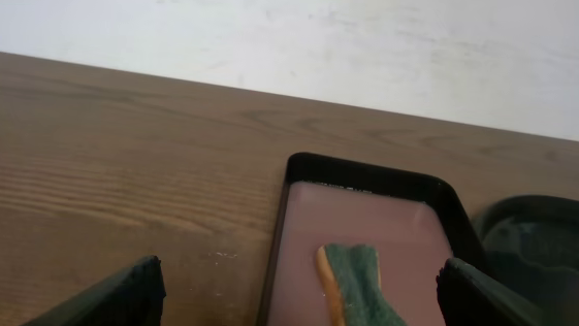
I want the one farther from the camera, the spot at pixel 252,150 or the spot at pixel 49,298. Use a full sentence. Depth comparison of the spot at pixel 252,150 and the spot at pixel 49,298: the farther is the spot at pixel 252,150.
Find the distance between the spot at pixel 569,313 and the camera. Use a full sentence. Looking through the camera, the spot at pixel 569,313 is about 11.5 inches away.
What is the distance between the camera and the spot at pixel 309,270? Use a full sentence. The range from the camera to the spot at pixel 309,270 is 11.4 inches.
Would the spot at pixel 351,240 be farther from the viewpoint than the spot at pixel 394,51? no
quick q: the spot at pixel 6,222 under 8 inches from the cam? no
